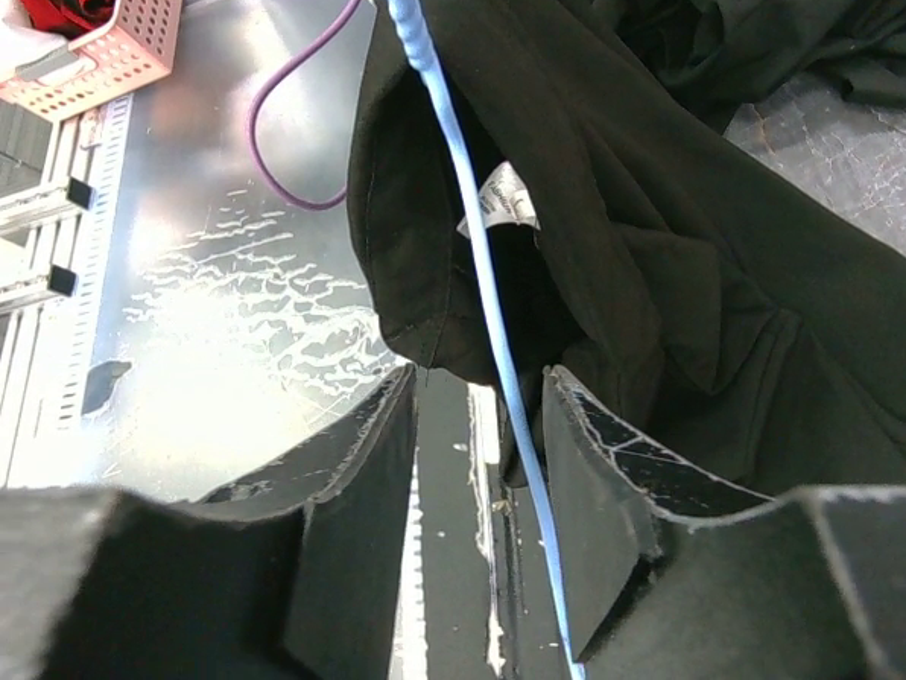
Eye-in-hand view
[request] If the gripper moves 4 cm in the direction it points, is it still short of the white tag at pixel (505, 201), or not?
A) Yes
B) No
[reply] A
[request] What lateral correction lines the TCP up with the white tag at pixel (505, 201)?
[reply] 0.8 cm to the right
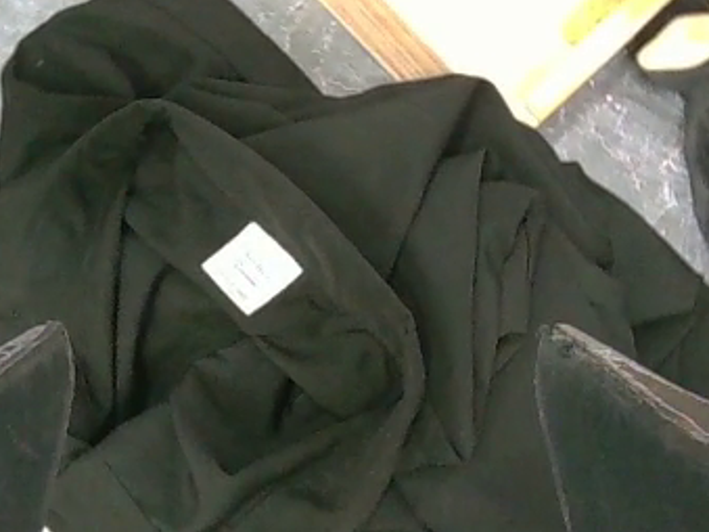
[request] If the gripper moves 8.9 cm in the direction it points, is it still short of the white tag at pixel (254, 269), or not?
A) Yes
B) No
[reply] A
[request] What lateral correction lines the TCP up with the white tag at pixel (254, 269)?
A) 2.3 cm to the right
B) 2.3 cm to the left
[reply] B
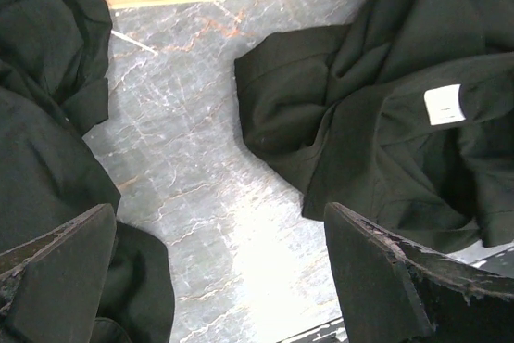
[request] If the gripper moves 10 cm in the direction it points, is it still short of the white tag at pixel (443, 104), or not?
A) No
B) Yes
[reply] B
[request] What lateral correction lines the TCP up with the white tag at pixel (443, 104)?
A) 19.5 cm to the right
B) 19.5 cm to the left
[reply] A
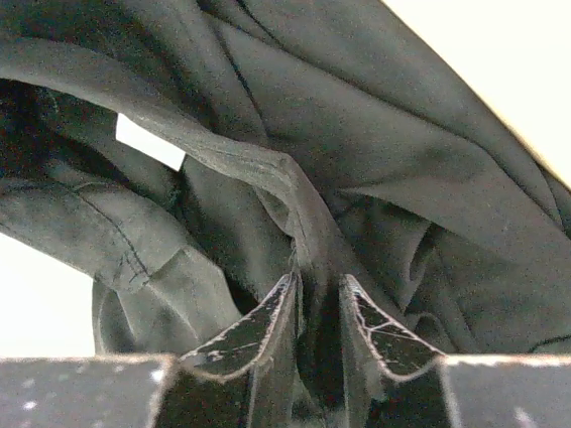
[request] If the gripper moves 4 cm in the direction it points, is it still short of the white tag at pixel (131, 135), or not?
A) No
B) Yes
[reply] B
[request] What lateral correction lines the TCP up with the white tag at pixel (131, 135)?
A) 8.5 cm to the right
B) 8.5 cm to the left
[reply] B
